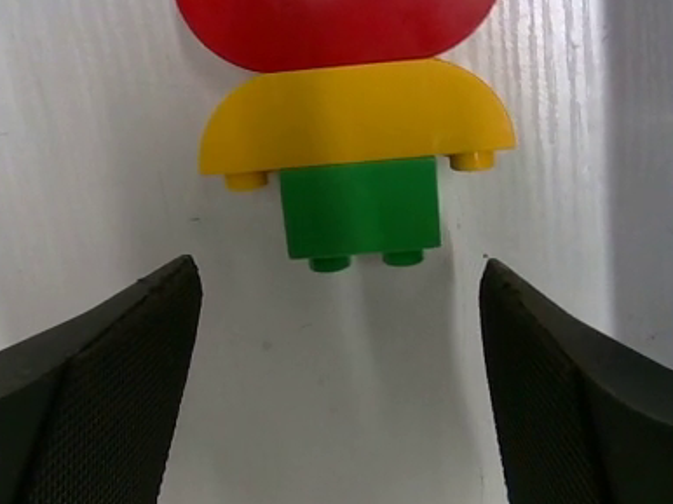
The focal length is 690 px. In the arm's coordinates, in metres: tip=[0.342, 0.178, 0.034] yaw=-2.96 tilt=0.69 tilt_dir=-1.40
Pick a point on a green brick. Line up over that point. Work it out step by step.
Green brick: at (370, 206)
Where the gripper would land: (336, 269)
Offset right in the image: about 0.008 m
Offset up in the image: about 0.015 m
Image right, in the arm's axes = (cos(yaw), sin(yaw)) = (cos(-2.96), sin(-2.96)) = (-0.984, -0.181)
Image up, in the arm's axes = (-sin(yaw), cos(yaw)) = (0.181, -0.984)
Move = offset right * image right + offset up * image up = 0.008 * (-0.984, -0.181) + 0.015 * (0.181, -0.984) = (-0.005, -0.016) m
Goal = tip + move = (0.342, 0.178) + (-0.005, -0.016) = (0.337, 0.162) m
Distance to move = sqrt((-0.005)^2 + (-0.016)^2) = 0.017 m
Lined up already (within 0.02 m)? 0.017 < 0.02, so yes
